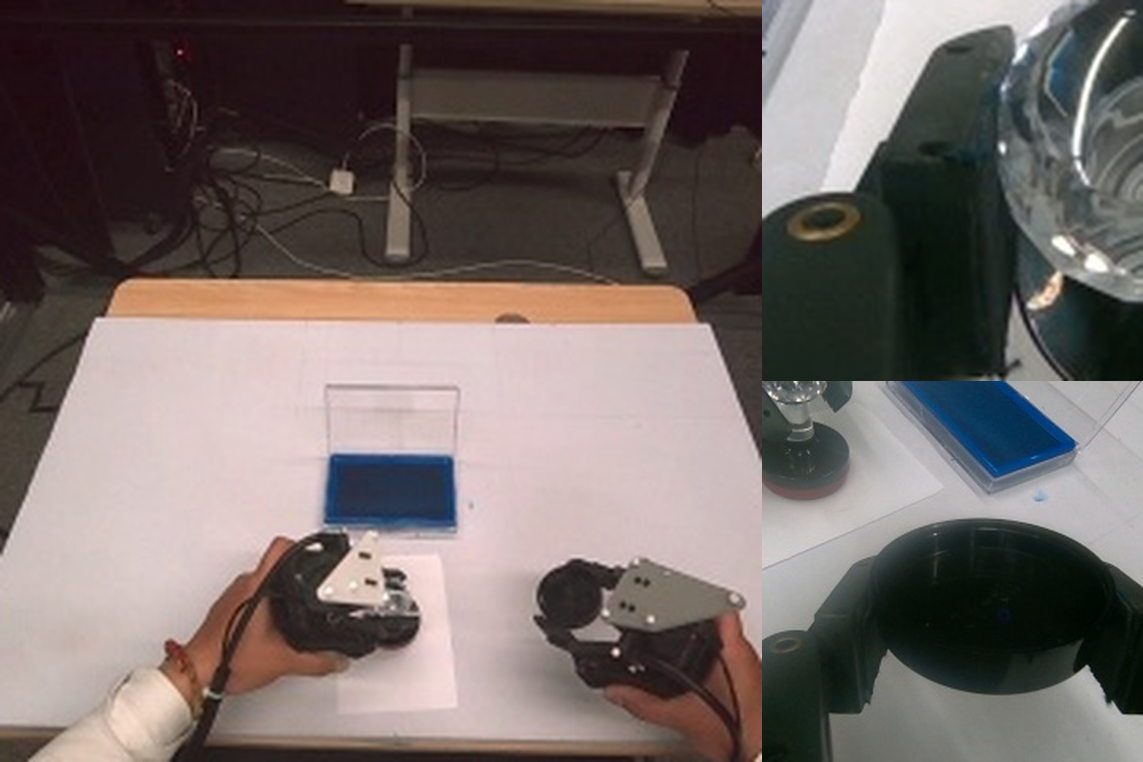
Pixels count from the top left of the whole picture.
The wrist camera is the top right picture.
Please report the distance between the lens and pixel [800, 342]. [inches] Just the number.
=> 2.6
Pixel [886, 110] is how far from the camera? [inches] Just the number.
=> 6.1
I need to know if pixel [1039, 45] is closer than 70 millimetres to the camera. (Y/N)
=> N
